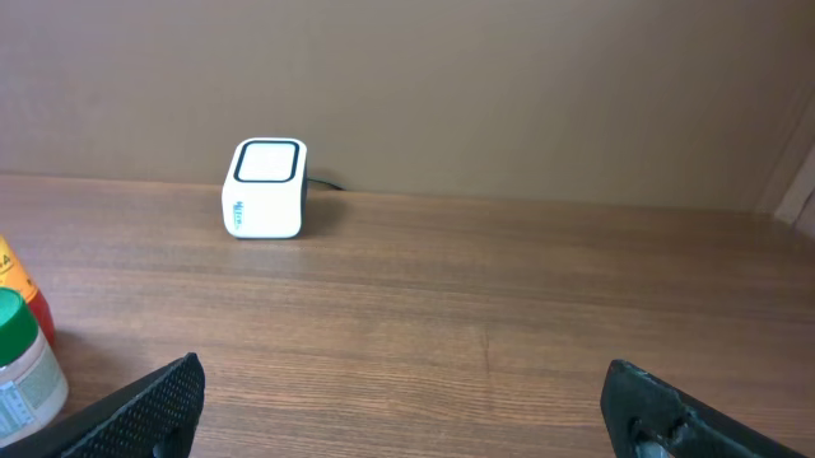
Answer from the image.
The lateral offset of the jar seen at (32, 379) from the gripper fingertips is 0.215 metres to the left.
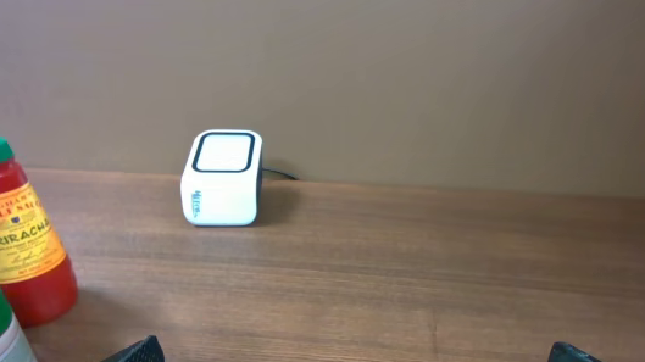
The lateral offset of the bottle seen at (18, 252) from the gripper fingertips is 0.264 metres to the left.
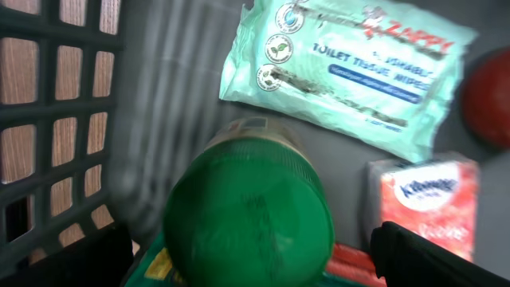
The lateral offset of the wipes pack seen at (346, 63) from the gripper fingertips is 0.046 metres to the right.
